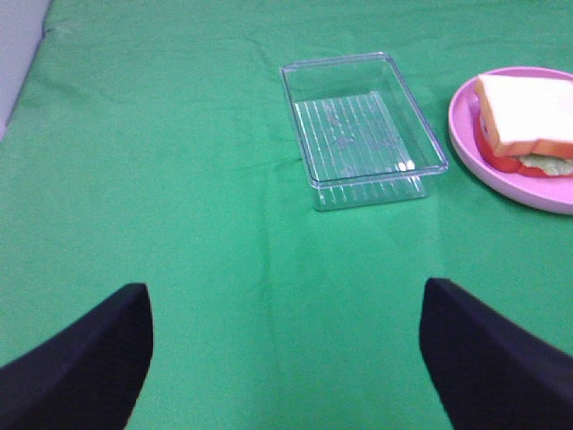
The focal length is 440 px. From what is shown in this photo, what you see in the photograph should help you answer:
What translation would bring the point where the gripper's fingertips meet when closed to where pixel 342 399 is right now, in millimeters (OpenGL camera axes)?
(43, -122, -213)

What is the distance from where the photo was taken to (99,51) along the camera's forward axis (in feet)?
2.062

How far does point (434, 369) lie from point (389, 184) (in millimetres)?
339

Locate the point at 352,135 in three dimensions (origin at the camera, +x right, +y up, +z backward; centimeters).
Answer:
(7.9, 6.9, -51.4)

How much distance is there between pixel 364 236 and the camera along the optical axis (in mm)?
426

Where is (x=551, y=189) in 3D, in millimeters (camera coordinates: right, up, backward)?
(270, 6, -452)

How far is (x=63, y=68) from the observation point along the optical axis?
60.4 centimetres

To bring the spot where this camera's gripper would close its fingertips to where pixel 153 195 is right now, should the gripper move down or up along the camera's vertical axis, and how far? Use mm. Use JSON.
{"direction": "up", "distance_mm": 31}

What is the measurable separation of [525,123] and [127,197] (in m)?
0.412

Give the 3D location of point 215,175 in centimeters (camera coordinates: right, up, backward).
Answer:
(-7.5, 2.2, -47.9)

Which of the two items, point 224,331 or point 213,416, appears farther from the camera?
point 224,331

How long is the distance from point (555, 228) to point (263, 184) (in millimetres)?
289

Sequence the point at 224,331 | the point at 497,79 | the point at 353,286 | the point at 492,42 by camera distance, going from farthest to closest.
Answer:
the point at 492,42 > the point at 497,79 > the point at 353,286 > the point at 224,331

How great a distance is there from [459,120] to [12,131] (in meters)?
0.521

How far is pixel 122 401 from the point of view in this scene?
10.0 cm

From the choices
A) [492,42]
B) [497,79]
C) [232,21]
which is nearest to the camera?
[497,79]

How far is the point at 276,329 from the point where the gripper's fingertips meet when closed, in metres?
0.261

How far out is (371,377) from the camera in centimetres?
34.4

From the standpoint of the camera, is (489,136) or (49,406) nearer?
(49,406)

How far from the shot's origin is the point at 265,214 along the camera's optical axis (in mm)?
445

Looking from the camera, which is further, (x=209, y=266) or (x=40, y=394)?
(x=209, y=266)

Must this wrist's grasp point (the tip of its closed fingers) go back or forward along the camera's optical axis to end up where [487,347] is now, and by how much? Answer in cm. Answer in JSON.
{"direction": "back", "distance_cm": 3.3}

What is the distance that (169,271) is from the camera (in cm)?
40.5

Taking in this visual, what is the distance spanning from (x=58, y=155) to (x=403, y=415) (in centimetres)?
43.4

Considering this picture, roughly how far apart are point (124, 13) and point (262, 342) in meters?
0.568

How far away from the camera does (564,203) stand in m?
0.414

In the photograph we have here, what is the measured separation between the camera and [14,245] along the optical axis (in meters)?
0.425
